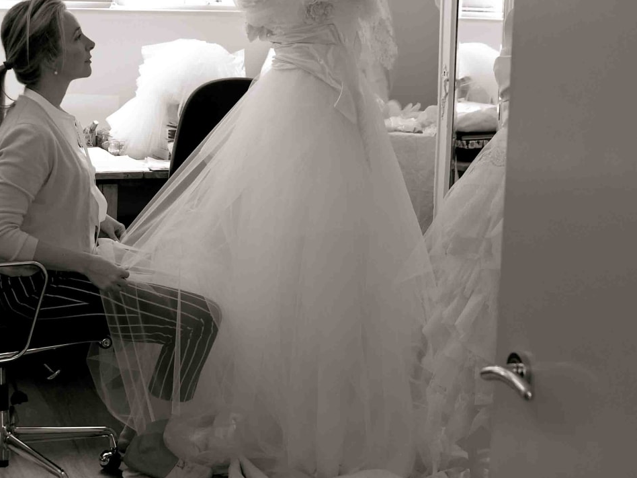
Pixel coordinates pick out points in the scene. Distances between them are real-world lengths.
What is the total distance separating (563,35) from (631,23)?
0.37 feet

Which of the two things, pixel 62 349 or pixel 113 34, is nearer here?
pixel 62 349

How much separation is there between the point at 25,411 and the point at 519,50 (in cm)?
266

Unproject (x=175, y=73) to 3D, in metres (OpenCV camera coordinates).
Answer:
(-0.56, -0.65, 4.17)

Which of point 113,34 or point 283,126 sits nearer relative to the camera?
point 283,126

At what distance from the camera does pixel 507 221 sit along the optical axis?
1.28m

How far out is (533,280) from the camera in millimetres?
1234

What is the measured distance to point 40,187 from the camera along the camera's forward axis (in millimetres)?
2681

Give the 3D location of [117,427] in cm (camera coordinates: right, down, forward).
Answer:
(-64, 60, 339)

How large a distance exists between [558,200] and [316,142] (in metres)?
1.81

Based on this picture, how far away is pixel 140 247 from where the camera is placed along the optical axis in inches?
116

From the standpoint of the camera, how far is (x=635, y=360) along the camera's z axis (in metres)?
1.07

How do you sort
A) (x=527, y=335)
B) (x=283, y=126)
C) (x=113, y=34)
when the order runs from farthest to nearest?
(x=113, y=34) → (x=283, y=126) → (x=527, y=335)

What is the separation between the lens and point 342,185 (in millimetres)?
2921

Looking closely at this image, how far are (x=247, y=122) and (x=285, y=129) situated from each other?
141 mm

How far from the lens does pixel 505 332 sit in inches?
51.1

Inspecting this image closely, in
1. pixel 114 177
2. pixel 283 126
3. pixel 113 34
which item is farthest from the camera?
pixel 113 34

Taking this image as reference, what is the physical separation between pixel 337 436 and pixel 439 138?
1231 millimetres

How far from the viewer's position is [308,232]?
2.87 meters

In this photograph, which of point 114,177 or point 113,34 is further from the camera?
point 113,34

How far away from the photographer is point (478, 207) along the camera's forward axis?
2442mm

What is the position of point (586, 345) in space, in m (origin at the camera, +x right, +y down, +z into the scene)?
(0.29, 0.11, 1.14)

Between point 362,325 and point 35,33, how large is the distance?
1.16m
